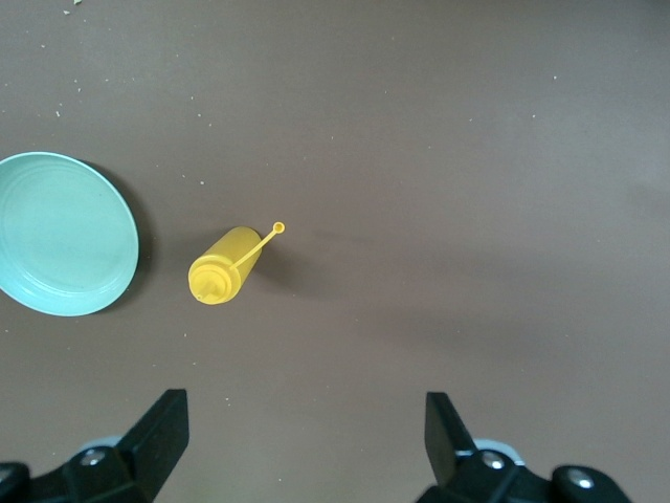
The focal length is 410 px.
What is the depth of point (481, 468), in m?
0.101
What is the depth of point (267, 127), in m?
0.467
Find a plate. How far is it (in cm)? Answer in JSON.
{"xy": [68, 231], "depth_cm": 49.5}
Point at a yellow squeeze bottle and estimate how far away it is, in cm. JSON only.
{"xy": [217, 275], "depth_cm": 35.6}
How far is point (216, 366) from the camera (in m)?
0.546
